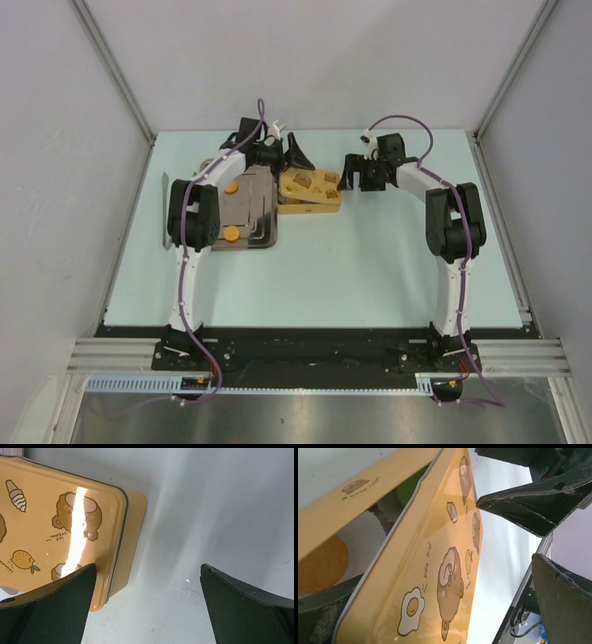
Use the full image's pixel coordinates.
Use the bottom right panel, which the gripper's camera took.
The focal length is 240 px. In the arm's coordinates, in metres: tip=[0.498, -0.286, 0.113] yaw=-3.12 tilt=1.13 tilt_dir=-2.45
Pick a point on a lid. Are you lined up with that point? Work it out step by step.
Lid: at (437, 576)
Spot straight below the gripper: (373, 533)
Offset right in the image: about -0.026 m, ignoring height (the point only appears right of the landing spot because of the viewpoint)
Offset up in the image: about -0.003 m
Image right, in the arm's axes = (cos(yaw), sin(yaw)) = (cos(-3.12), sin(-3.12)) = (-1.000, -0.022)
Image up, in the arm's axes = (-sin(yaw), cos(yaw)) = (0.022, -1.000)
Move = offset right * image right + offset up * image up = -0.026 * (-1.000, -0.022) + (-0.003) * (0.022, -1.000) = (0.026, 0.004) m
New position = tip + move = (0.498, -0.286) + (0.026, 0.004) = (0.524, -0.282) m
Length of the move = sqrt(0.026^2 + 0.004^2) = 0.026 m
Lined up (within 0.02 m)? 0.026 >= 0.02, so no
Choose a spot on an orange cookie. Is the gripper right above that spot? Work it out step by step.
Orange cookie: at (315, 563)
Spot straight below the gripper: (373, 533)
Offset right in the image: about -0.048 m
Offset up in the image: about -0.007 m
Image right, in the arm's axes = (cos(yaw), sin(yaw)) = (cos(-3.12), sin(-3.12)) = (-1.000, -0.022)
Image up, in the arm's axes = (-sin(yaw), cos(yaw)) = (0.022, -1.000)
Move = offset right * image right + offset up * image up = -0.048 * (-1.000, -0.022) + (-0.007) * (0.022, -1.000) = (0.048, 0.008) m
New position = tip + move = (0.498, -0.286) + (0.048, 0.008) = (0.546, -0.278) m
Length of the move = sqrt(0.048^2 + 0.008^2) = 0.049 m
Lined up (within 0.02 m)? 0.049 >= 0.02, so no
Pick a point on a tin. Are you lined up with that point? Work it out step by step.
Tin: at (340, 512)
Spot straight below the gripper: (373, 533)
Offset right in the image: about -0.042 m
Offset up in the image: about 0.030 m
Image right, in the arm's axes = (cos(yaw), sin(yaw)) = (cos(-3.12), sin(-3.12)) = (-1.000, -0.022)
Image up, in the arm's axes = (-sin(yaw), cos(yaw)) = (0.022, -1.000)
Move = offset right * image right + offset up * image up = -0.042 * (-1.000, -0.022) + 0.030 * (0.022, -1.000) = (0.043, -0.029) m
New position = tip + move = (0.498, -0.286) + (0.043, -0.029) = (0.541, -0.315) m
Length of the move = sqrt(0.043^2 + (-0.029)^2) = 0.052 m
Lined up (within 0.02 m)? 0.052 >= 0.02, so no
